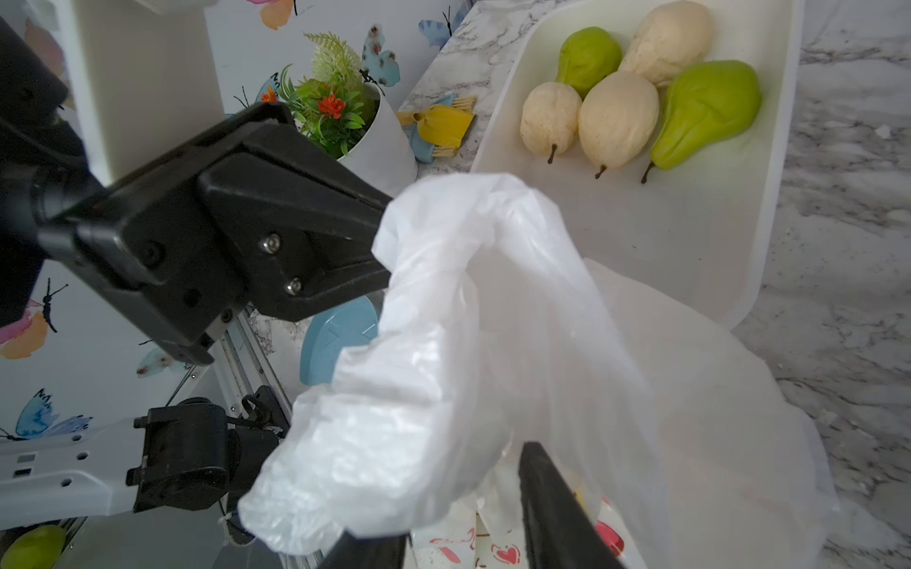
end-effector offset to the green pear seen at column 713, row 103: right by 21.4 centimetres, up by 9.4 centimetres and forward by 24.4 centimetres
claw tip to the white tray seen at column 678, row 232 distance: 30.2 centimetres
